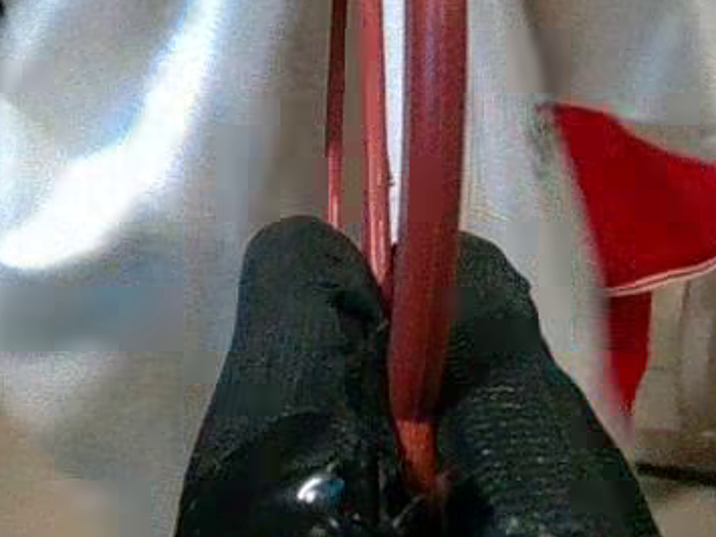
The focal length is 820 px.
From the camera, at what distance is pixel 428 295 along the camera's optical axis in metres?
0.066

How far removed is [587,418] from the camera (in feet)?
0.214

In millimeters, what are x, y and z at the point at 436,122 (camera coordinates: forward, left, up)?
(60, -6, 11)

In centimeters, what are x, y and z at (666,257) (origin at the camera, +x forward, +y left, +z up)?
(61.2, -22.4, 0.9)

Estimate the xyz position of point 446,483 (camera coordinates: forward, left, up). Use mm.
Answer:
(63, -6, -16)

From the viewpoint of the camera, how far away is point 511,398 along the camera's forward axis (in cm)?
6.4

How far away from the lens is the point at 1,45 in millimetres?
148

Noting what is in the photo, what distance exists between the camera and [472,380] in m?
0.067

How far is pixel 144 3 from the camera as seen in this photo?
0.466ft

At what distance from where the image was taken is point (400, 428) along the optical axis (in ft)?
0.217

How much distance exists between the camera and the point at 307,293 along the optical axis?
73 mm

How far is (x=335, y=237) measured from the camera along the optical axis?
8.5cm
